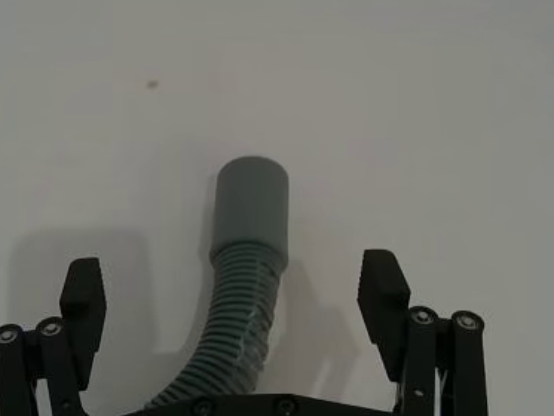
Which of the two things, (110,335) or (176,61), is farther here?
(176,61)

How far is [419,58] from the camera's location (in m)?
0.326

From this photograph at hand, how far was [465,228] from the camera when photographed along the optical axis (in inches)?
10.51

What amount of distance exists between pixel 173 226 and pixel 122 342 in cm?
5.4

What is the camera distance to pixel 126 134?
0.260m

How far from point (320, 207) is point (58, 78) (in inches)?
5.40

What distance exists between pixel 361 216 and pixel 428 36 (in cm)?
13.5

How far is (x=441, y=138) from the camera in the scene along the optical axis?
0.296 meters

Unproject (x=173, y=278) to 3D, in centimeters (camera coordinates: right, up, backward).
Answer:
(-4.0, -2.7, -22.4)

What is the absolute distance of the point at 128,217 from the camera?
236 millimetres

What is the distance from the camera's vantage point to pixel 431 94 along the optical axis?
1.024ft

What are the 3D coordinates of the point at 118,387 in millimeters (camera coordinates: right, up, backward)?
(-55, -62, -197)

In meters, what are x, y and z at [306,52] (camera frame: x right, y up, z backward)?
(0.015, 0.082, -0.312)

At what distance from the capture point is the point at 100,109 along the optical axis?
26.4cm

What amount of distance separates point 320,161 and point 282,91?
4.6cm

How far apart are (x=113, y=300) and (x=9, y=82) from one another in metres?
0.123

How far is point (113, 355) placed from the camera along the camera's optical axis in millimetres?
203

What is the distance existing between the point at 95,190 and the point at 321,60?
0.462 ft

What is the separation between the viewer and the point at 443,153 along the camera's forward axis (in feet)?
0.955

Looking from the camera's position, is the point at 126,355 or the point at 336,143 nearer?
the point at 126,355
